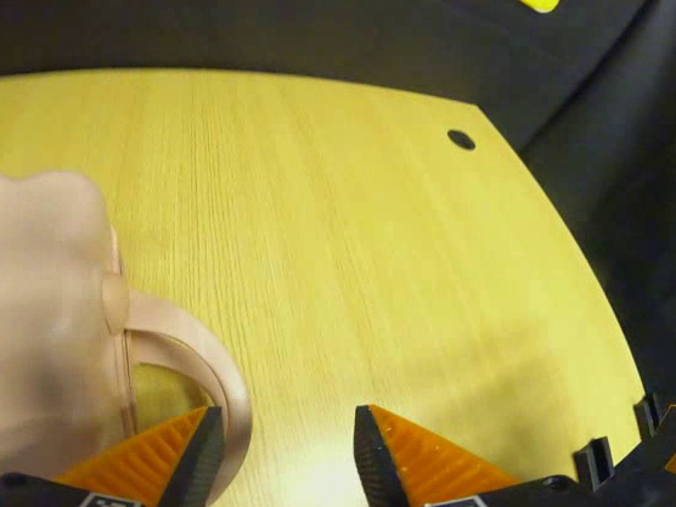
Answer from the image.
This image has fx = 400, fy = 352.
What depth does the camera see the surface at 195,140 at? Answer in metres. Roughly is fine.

approximately 0.45 m

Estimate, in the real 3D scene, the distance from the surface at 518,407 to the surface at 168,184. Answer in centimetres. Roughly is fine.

approximately 51 cm

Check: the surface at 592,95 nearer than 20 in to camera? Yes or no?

no

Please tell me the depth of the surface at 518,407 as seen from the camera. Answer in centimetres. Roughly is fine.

approximately 41 cm

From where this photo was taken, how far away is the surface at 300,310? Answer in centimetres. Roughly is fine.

approximately 38 cm

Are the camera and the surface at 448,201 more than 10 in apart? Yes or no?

yes

